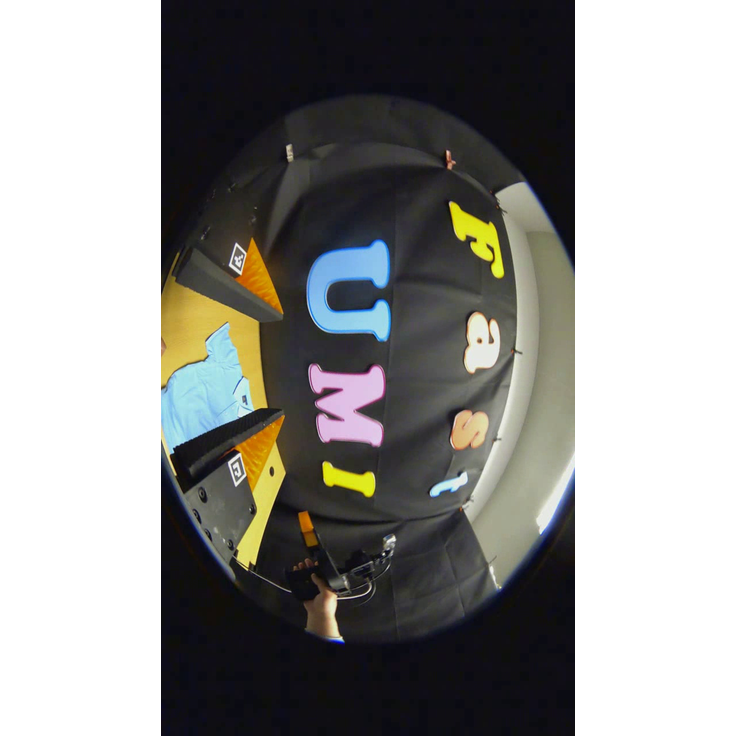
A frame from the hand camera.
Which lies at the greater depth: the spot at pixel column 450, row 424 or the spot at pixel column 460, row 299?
The spot at pixel column 450, row 424, by depth.
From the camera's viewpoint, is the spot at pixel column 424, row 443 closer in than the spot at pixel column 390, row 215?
No
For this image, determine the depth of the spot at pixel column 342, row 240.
About 49.8 centimeters from the camera.
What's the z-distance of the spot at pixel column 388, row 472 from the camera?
Around 75.0 centimeters.
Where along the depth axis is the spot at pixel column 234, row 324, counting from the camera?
The spot at pixel column 234, row 324 sits about 50.4 centimeters away.
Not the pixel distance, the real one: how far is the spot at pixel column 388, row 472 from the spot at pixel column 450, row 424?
~38.6 centimeters
